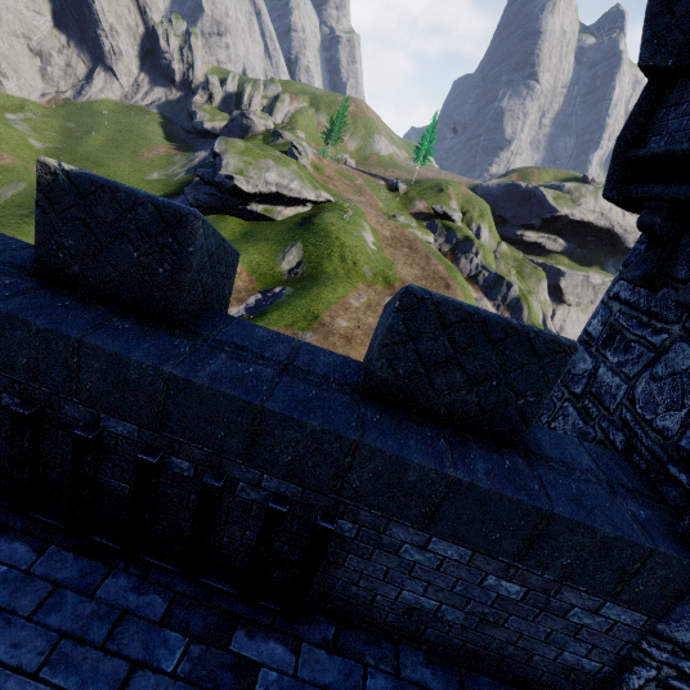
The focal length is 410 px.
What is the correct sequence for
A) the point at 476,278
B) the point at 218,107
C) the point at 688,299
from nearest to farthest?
the point at 688,299 → the point at 476,278 → the point at 218,107

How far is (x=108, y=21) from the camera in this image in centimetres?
6872

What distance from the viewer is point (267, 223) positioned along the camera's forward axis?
1681 inches

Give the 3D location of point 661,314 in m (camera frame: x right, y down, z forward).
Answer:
(3.19, -0.31, 4.33)

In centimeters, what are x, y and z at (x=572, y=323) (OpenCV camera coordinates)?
(3727, -361, 6982)

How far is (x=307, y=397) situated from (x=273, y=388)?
0.26 meters

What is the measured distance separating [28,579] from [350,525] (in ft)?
7.79

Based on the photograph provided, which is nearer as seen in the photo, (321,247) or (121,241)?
(121,241)

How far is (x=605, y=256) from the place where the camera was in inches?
2962

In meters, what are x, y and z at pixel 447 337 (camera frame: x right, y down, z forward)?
(0.77, -0.06, 3.16)

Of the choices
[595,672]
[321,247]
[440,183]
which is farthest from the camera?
[440,183]

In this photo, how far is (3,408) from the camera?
3144 millimetres

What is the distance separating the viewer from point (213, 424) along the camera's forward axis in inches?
116

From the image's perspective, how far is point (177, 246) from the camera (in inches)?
124

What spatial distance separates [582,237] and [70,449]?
80.7m

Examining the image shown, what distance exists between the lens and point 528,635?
3299mm

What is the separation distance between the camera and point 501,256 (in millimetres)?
59617

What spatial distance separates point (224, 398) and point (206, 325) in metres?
1.04

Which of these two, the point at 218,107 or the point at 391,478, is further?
the point at 218,107

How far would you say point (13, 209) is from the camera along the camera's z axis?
45330mm

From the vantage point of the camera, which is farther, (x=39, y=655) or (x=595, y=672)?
(x=595, y=672)

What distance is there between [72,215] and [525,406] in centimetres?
387

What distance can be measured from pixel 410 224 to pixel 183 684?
169ft
